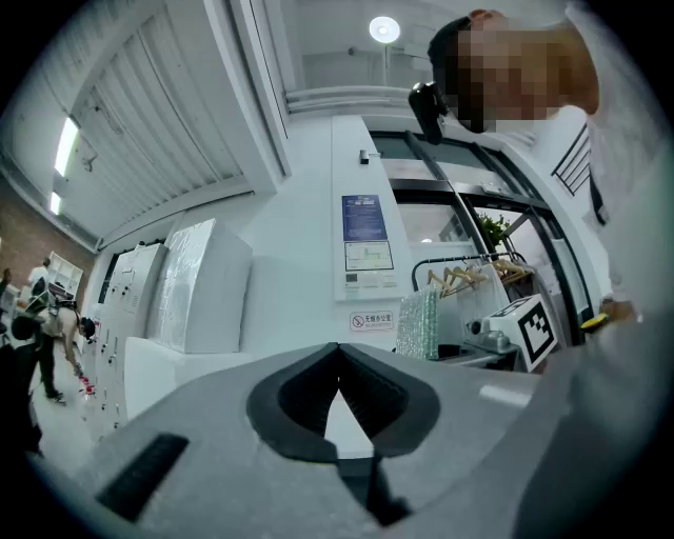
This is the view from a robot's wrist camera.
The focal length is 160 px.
> Where along the depth axis is pixel (450,256), counting from the camera? Use metres.
Around 1.35 meters.
> Where along the depth axis is pixel (399,372), counting from the camera? Use metres.
Around 0.06 meters.
> Where along the depth axis is pixel (236,190), counting from the camera? Use metres.
Around 1.35 meters.
> Where along the depth axis is pixel (373,331), counting from the camera? Use metres.
Around 0.84 meters.
> Where along the depth axis is pixel (251,221), counting from the camera? Use metres.
Around 1.24 meters.
> Where along the depth axis is pixel (403,375), counting from the camera? Use metres.
Around 0.06 meters.
> What's the z-distance of pixel (411,163) from the camera? Use metres.
Around 2.21 meters.
